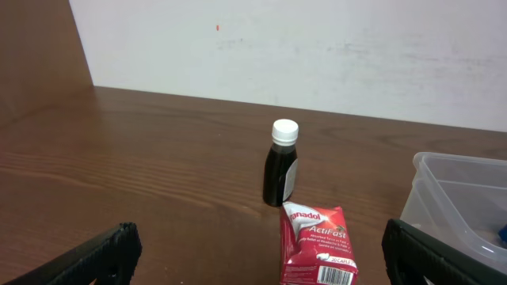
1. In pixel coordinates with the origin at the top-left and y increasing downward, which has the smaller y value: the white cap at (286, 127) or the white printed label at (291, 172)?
the white cap
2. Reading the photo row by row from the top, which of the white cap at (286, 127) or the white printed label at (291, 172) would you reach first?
the white cap
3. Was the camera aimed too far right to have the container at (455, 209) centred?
no
